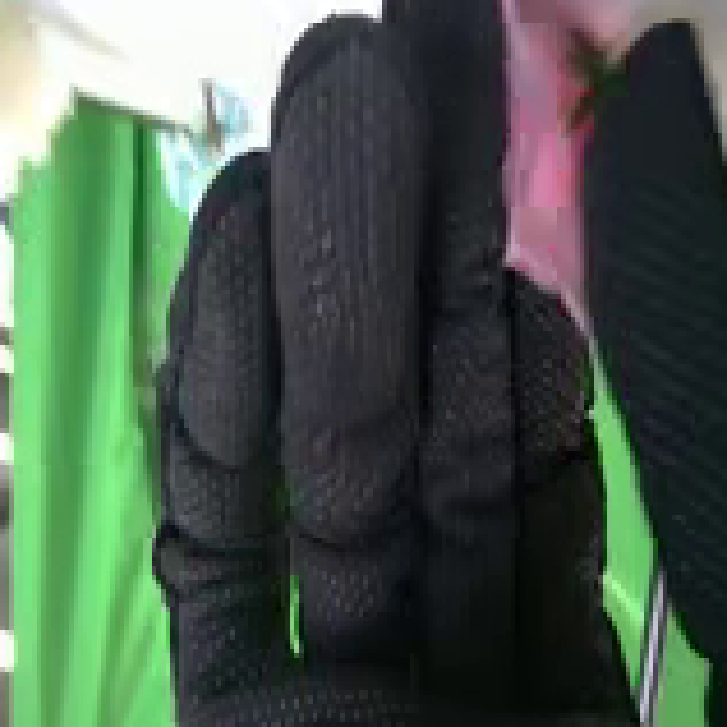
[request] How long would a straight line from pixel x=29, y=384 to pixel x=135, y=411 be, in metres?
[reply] 0.23 metres
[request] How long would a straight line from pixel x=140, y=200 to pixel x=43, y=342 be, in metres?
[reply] 0.28 metres
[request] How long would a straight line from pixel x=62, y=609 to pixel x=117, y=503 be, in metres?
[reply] 0.21 metres
